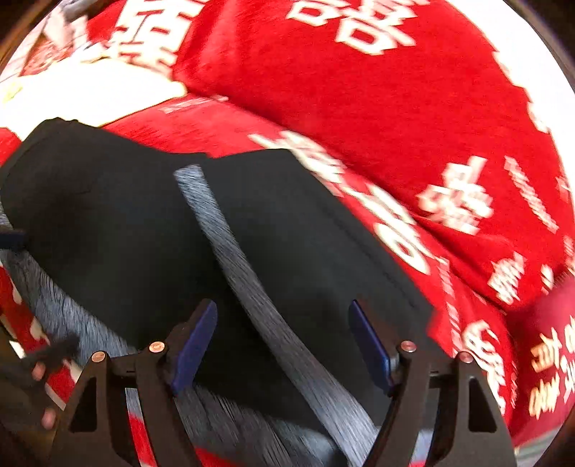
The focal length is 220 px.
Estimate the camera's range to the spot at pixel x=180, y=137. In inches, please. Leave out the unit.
9.8
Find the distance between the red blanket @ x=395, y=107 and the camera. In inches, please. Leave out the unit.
11.6
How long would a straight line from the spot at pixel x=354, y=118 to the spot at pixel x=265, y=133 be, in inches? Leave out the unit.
6.4
